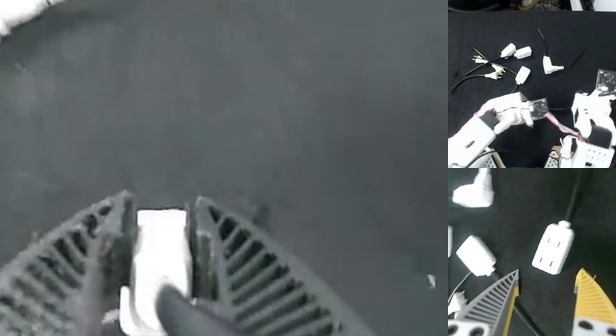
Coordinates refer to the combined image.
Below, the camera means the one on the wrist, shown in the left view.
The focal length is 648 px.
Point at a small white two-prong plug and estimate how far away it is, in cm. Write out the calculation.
Location: (156, 273)
Edge pixels: (131, 273), (191, 273)
Span in pixels = 191 - 131 = 60 px
Actual span ≈ 1.1 cm
Distance = focal length × actual span / span in pixels = 648 × 1.1 / 60 = 11.9 cm
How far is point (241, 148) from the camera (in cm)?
24.8
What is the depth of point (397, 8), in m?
0.265
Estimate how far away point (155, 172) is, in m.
0.246
